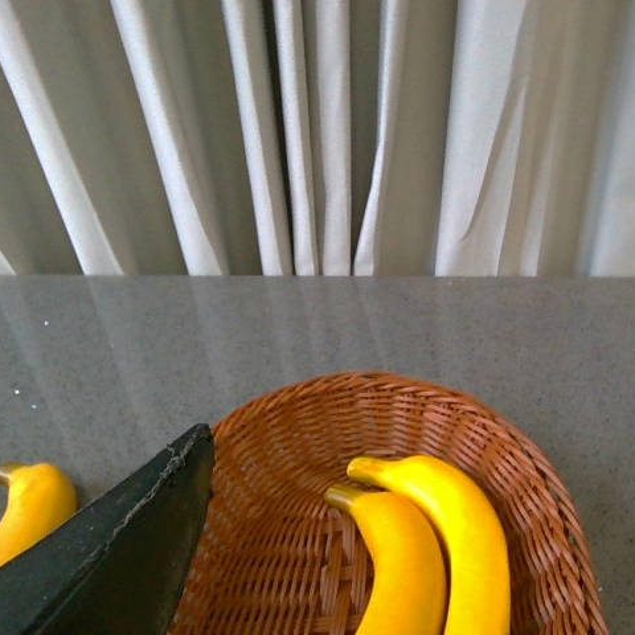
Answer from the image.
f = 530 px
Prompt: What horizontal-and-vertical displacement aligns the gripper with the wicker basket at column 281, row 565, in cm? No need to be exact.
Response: Left: 7 cm and down: 22 cm.

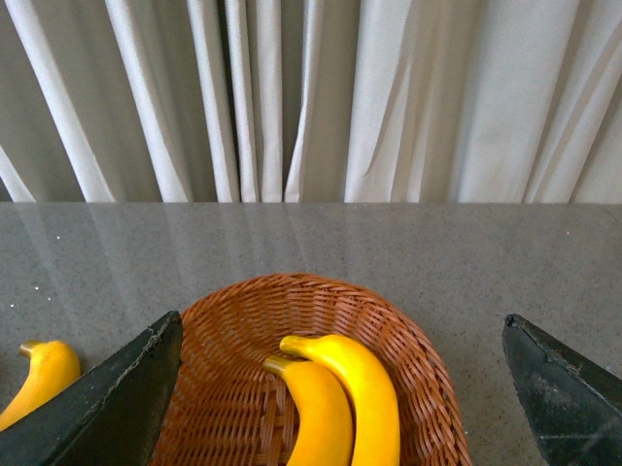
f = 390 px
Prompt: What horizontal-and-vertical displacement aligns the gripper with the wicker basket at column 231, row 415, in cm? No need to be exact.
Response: Left: 7 cm and down: 22 cm.

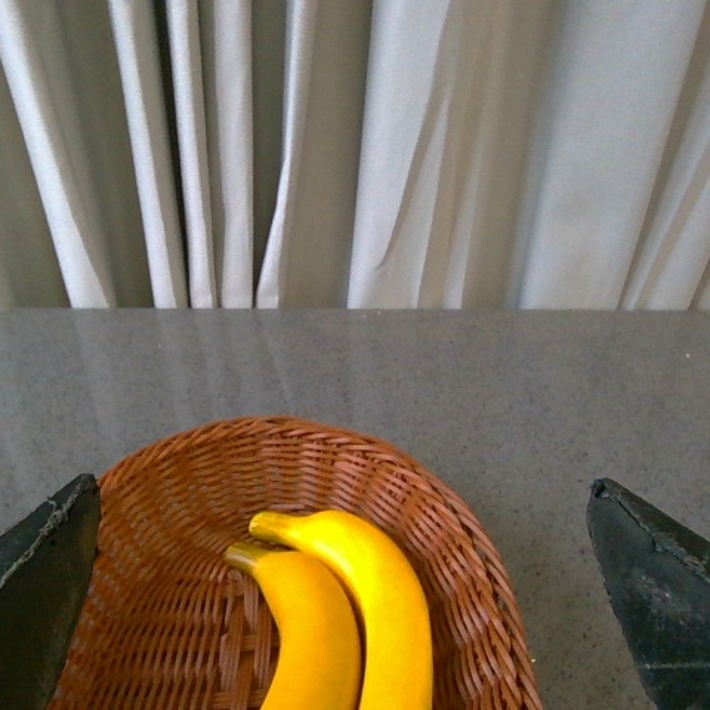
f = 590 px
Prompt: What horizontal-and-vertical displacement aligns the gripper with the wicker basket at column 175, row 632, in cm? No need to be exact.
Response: Left: 7 cm and down: 21 cm.

